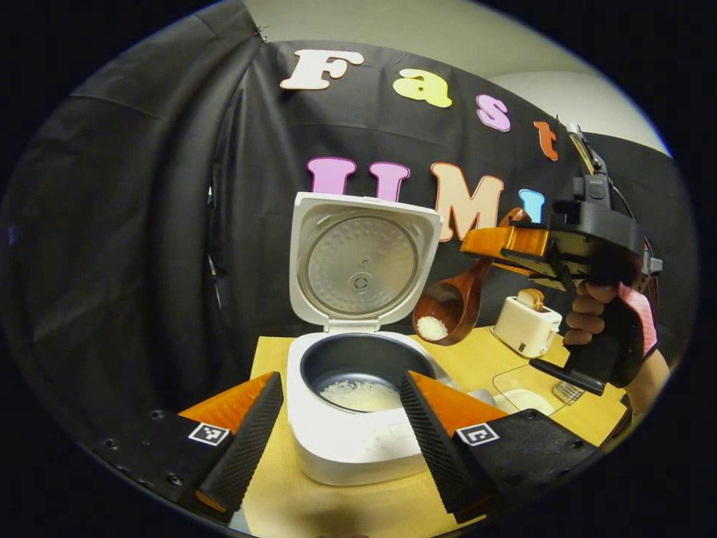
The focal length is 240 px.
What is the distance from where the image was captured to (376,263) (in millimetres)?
363

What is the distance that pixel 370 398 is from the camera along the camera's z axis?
0.348 meters

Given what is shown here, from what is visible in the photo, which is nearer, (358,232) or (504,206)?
(358,232)

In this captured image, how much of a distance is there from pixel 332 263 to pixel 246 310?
1.374 feet

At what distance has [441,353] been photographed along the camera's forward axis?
1.990 feet

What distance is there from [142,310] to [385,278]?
52.1cm

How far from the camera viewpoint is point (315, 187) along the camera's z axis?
0.650 m

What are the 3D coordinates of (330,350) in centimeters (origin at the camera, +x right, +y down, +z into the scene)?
(-4.4, 15.2, 36.7)

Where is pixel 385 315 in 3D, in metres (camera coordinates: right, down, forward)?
(0.048, 0.092, 0.408)

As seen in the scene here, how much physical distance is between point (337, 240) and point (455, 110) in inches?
30.04

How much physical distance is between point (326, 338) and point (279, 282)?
1.173 feet

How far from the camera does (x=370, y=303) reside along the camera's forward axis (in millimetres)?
395

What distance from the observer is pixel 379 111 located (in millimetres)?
598

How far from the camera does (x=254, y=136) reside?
0.523 m

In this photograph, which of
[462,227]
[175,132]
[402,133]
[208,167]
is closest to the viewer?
[175,132]

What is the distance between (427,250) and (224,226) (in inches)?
20.07

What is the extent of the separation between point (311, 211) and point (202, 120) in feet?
1.595

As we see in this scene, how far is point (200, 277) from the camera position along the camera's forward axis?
0.501 meters

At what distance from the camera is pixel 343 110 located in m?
0.586

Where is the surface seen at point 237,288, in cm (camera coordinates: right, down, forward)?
(-33.6, 5.9, 59.9)

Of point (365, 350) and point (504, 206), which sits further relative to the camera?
point (504, 206)

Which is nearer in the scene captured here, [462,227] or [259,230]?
[259,230]

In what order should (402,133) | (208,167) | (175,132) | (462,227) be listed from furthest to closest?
(462,227) > (402,133) > (208,167) > (175,132)
